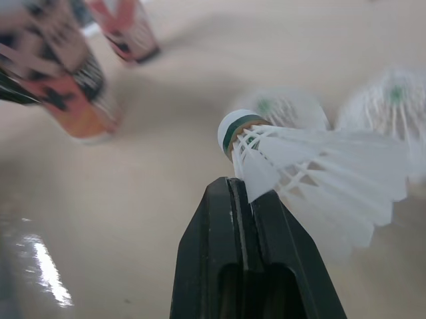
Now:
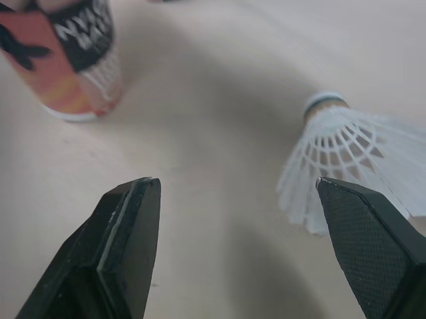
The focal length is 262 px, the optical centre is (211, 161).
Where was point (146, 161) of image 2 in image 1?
[143, 161]
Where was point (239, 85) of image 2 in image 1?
[200, 98]
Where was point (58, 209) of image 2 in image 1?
[89, 204]
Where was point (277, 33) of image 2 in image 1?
[223, 58]
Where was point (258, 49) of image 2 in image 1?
[210, 72]
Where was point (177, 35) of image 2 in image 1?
[152, 80]
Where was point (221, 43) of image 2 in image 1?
[184, 76]
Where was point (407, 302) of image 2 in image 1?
on the gripper
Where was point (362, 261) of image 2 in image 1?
on the gripper
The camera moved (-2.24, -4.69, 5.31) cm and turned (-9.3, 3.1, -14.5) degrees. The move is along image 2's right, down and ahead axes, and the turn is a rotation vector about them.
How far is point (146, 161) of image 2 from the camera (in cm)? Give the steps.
Match in image 1: (143, 161)
Lens distortion: small
Corrected for the turn = (143, 161) rotated by (9.3, -3.1, 14.5) degrees = (134, 99)
Parallax in y = 99 − 161 = -62 px
Pixels from centre = 99 − 161 = -62 px
Depth = (focal length × move down − pixels from centre × move ahead) ÷ parallax = (262 × (-4.69) − (-62) × 5.31) ÷ (-62) = (-1228.78 − (-329.22)) ÷ (-62) = -899.56 ÷ (-62) = 14.5 cm
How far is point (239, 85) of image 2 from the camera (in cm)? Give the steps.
Match in image 1: (200, 98)
Lens distortion: small
Corrected for the turn = (200, 98) rotated by (9.3, -3.1, 14.5) degrees = (208, 48)
Parallax in y = 48 − 85 = -37 px
Pixels from centre = 48 − 161 = -113 px
Depth = (focal length × move down − pixels from centre × move ahead) ÷ parallax = (262 × (-4.69) − (-113) × 5.31) ÷ (-37) = (-1228.78 − (-600.03)) ÷ (-37) = -628.75 ÷ (-37) = 17.0 cm
